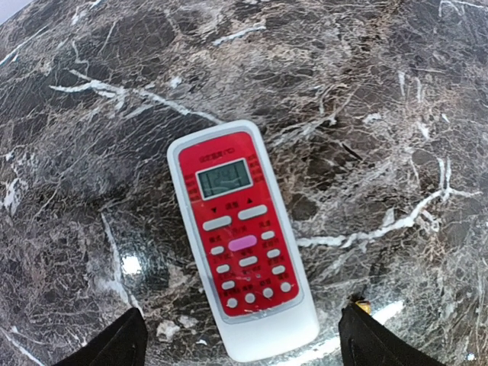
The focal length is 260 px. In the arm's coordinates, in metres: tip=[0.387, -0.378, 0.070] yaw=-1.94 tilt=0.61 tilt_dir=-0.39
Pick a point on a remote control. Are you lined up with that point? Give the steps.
Remote control: pixel (245, 249)
Where the gripper would land if it went straight down: (242, 301)
Offset right in the image ≈ 0.001 m
Offset up in the image ≈ 0.028 m
Image right, in the arm's axes = (cos(yaw), sin(yaw)) = (cos(-1.94), sin(-1.94)) = (-0.361, -0.933)
Image up, in the arm's axes = (-sin(yaw), cos(yaw)) = (0.933, -0.361)
Move = offset right × image right + offset up × image up = 0.001 × (-0.361, -0.933) + 0.028 × (0.933, -0.361) = (0.026, -0.011) m
Target = tip + move = (0.387, -0.378) + (0.026, -0.011) = (0.413, -0.389) m
Distance to move = √(0.026² + (-0.011)²) = 0.028 m
Lined up (within 0.02 m)? 0.028 ≥ 0.02, so no
